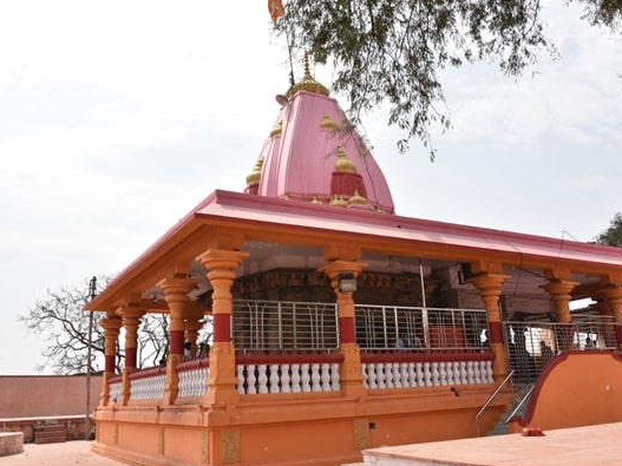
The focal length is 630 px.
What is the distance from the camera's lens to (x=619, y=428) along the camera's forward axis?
7172 millimetres

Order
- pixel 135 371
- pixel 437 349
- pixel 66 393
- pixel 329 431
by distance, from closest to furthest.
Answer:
pixel 329 431, pixel 437 349, pixel 135 371, pixel 66 393

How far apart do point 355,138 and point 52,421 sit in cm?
1386

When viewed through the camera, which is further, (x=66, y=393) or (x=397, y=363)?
(x=66, y=393)

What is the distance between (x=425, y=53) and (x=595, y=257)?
624 centimetres

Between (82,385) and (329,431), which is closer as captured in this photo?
(329,431)

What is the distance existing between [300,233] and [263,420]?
236 cm

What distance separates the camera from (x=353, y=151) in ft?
48.5

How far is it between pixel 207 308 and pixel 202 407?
6.40 metres

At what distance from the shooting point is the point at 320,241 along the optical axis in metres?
8.55

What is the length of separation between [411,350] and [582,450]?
481 centimetres

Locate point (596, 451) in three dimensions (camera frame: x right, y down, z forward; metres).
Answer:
(2.34, 1.79, 5.14)

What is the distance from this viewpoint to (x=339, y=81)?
754 centimetres

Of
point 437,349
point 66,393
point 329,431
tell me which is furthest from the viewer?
point 66,393

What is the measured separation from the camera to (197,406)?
7.71 m

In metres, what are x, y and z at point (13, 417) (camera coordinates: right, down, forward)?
(-11.21, 6.94, 24.10)

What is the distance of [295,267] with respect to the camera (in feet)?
35.5

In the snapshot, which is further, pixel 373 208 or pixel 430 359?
pixel 373 208

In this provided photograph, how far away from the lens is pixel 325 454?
806 cm

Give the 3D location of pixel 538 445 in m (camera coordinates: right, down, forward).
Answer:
(2.13, 1.98, 5.87)

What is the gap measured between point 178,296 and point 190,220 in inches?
78.6

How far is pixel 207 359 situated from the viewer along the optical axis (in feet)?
26.7

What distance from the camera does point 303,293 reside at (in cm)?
1084
